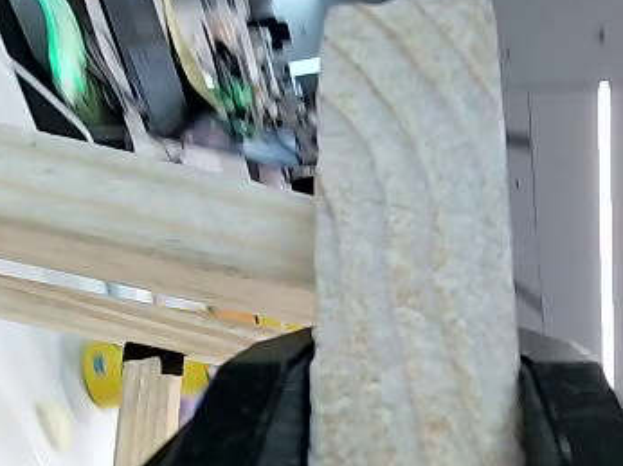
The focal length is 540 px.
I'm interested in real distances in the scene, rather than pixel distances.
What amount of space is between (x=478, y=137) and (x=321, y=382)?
0.137 feet

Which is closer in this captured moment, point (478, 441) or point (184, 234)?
point (478, 441)

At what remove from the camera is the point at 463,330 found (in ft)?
0.222

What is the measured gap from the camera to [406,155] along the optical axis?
0.079 meters

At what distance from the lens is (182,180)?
3.87 inches

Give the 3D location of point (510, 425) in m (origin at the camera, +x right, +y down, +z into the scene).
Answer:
(0.024, 0.024, 0.062)

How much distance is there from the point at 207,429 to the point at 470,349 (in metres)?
0.033

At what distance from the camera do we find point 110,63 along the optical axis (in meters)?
0.829

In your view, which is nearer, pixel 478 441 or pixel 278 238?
pixel 478 441

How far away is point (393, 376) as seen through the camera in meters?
0.067

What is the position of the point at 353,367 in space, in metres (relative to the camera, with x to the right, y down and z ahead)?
(0.005, 0.017, 0.068)

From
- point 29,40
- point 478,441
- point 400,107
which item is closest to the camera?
point 478,441

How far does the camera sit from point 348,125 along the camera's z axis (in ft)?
0.275

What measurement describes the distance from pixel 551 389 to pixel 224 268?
55 mm

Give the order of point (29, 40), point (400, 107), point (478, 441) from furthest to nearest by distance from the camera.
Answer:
point (29, 40), point (400, 107), point (478, 441)

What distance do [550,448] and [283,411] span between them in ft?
0.100

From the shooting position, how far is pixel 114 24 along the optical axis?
889mm

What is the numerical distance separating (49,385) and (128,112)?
0.470 metres

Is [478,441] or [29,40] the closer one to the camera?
[478,441]

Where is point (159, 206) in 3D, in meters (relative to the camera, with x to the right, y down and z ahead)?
(-0.025, -0.004, 0.097)

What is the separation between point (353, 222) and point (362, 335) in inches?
0.65

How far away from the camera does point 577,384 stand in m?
0.061

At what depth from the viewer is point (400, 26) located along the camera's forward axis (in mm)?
88
